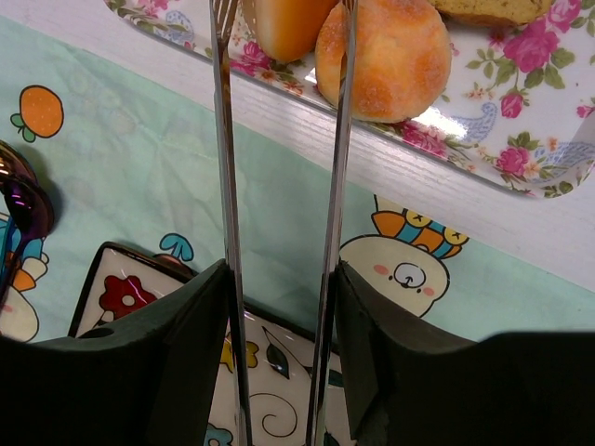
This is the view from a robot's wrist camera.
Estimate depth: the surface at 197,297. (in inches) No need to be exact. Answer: about 4 in
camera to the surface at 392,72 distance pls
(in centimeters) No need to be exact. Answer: about 17 cm
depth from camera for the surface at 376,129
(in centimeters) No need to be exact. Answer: about 20 cm
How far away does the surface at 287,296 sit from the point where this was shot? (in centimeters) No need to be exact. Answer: about 24 cm
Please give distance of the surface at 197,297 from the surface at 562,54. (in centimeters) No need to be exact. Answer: about 22 cm
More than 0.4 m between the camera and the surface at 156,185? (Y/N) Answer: N
